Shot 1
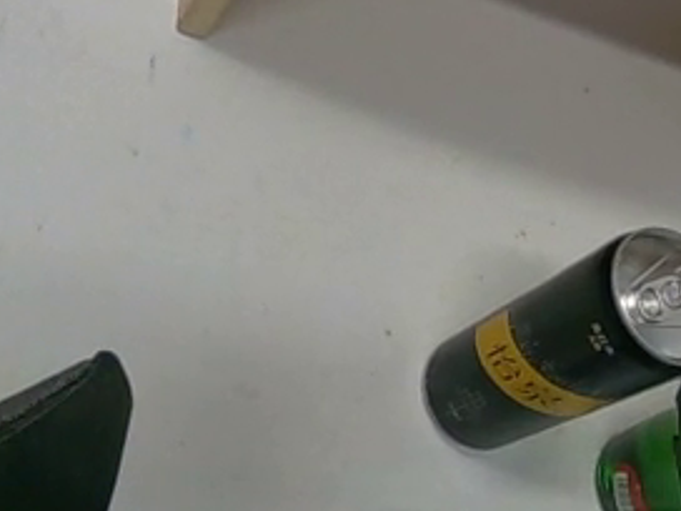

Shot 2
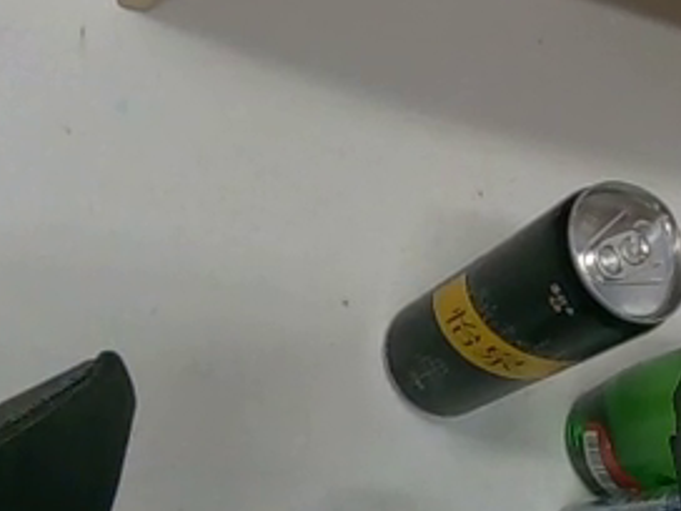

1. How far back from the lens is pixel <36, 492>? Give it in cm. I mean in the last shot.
Maybe 12.0 centimeters.
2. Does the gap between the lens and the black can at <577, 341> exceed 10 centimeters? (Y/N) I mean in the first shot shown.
Y
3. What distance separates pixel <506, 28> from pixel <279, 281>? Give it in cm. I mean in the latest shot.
They're about 21.9 centimeters apart.
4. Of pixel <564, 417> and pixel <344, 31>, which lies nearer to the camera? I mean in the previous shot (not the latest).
Pixel <564, 417> is closer.
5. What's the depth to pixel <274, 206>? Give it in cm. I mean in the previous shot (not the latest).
It's about 45.6 centimeters away.
